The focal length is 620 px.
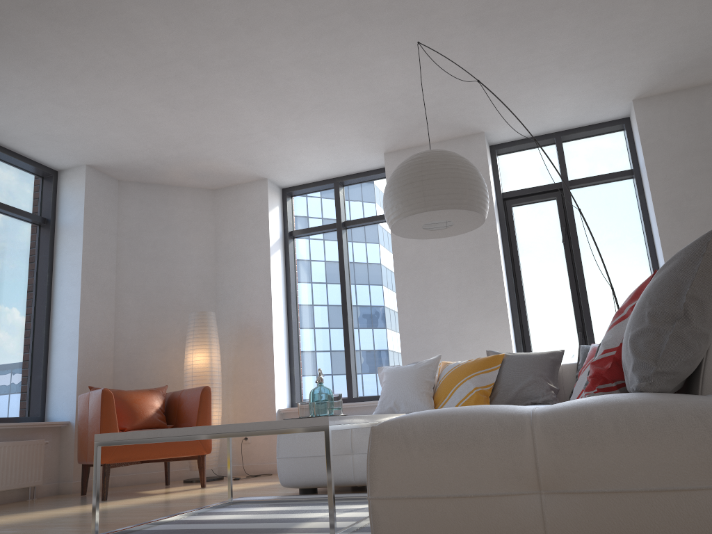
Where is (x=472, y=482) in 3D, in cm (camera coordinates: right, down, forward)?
(27, 50, 143)

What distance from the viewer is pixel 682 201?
512 centimetres

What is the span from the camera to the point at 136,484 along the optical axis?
5.70 meters

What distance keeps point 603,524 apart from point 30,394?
5437 millimetres

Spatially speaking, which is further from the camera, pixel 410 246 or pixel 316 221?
pixel 316 221

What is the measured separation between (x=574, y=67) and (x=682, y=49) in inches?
31.2

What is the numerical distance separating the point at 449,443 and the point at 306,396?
507cm

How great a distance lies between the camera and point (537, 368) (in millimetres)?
4166

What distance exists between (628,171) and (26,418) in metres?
5.79

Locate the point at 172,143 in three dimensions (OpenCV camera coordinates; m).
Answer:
(-1.68, -1.13, 5.63)

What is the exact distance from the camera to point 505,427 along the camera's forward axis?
145cm

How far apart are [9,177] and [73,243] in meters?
0.81

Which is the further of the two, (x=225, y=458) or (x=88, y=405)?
(x=225, y=458)

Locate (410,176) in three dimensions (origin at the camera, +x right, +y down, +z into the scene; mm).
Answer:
(292, -485, 3298)

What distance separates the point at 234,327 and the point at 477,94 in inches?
129

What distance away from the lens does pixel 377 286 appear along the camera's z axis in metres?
6.38

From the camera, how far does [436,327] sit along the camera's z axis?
5.61 metres

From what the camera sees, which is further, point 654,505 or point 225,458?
point 225,458

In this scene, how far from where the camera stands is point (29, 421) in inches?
209

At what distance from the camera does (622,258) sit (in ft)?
18.5

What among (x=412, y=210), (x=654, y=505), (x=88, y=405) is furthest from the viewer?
(x=88, y=405)

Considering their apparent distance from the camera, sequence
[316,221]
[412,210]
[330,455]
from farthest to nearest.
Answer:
[316,221], [412,210], [330,455]

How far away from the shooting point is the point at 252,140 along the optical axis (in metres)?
5.67
